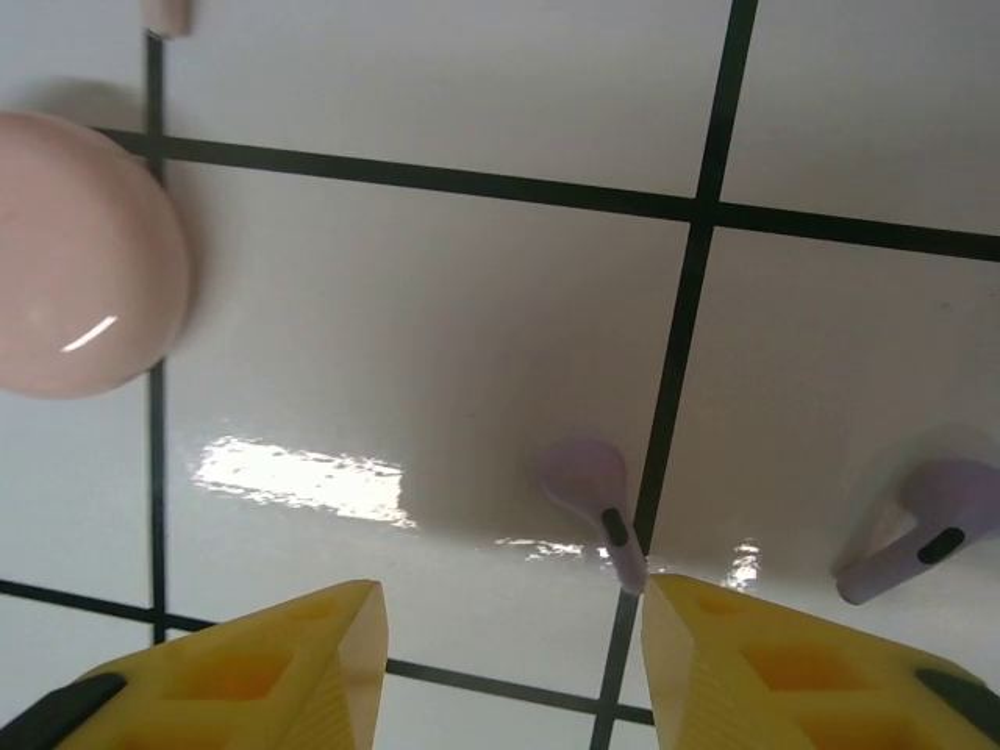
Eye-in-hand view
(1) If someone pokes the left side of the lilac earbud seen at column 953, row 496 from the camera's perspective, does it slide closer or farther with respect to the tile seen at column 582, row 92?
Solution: Farther
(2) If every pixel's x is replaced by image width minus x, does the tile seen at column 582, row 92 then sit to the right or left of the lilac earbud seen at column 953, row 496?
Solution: Right
